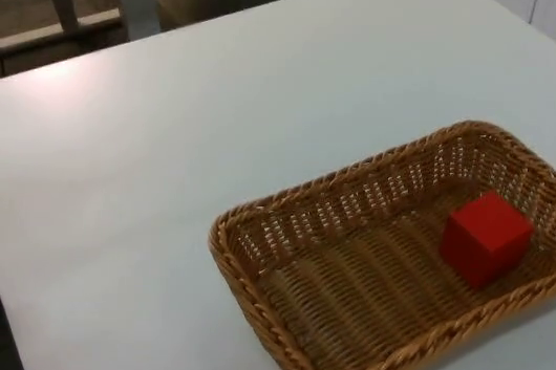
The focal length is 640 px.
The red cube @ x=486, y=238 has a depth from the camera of 499 millimeters.
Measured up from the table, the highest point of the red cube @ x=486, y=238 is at 68 millimeters.
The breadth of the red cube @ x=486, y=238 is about 69 millimeters.
